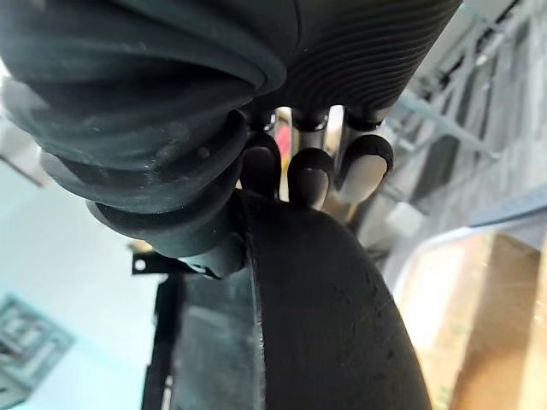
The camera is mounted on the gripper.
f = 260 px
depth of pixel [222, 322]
about 10.2 cm
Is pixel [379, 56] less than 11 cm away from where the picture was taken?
yes
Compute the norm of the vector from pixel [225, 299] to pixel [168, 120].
about 7.6 cm
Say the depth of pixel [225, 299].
about 10.1 cm
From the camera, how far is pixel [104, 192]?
about 5.0 cm
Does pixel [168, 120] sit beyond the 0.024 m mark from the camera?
yes
